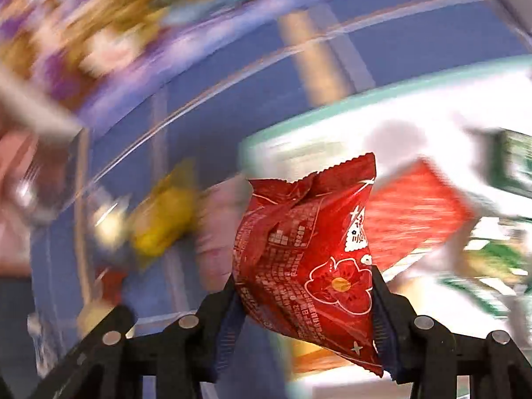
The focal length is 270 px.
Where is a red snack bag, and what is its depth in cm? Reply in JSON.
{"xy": [301, 257], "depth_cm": 9.1}
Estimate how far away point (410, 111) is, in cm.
20.8
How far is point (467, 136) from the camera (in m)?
0.19
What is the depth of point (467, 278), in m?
0.17
